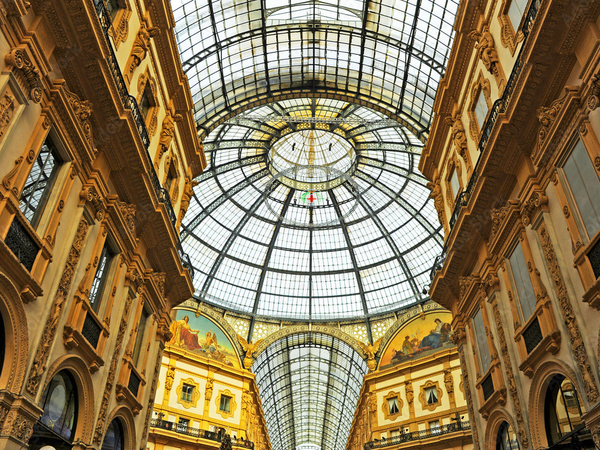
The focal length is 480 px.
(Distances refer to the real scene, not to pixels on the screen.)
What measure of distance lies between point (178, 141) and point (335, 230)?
1024 inches

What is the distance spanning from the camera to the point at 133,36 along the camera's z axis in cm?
1713

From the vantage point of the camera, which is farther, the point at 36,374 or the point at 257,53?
the point at 257,53

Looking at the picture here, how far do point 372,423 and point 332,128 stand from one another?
23415 millimetres

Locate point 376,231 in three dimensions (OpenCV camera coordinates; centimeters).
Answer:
(720, 57, 4547)

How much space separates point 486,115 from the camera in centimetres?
1768

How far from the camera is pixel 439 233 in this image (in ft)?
138

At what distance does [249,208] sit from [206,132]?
12.9 meters

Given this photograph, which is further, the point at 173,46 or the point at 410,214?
the point at 410,214

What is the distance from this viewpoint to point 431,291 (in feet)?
74.0

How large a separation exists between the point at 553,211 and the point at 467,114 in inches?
306

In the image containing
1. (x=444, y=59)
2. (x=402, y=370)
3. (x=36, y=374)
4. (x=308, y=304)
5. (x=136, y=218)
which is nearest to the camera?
(x=36, y=374)

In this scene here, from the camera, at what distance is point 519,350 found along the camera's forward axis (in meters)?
15.0

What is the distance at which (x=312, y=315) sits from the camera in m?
48.0

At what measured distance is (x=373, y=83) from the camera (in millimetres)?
32905

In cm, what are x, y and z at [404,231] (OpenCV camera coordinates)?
(961, 56, 4425)

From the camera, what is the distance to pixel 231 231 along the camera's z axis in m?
44.8

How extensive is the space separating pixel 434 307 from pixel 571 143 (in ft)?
102

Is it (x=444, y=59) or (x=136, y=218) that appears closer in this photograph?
(x=136, y=218)

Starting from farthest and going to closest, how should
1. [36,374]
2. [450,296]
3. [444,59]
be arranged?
[444,59] → [450,296] → [36,374]

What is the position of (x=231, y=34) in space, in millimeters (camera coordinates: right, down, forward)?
(-4077, -11349, 28964)

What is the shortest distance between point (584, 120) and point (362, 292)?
36303mm

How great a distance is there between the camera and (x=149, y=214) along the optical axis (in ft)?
59.0
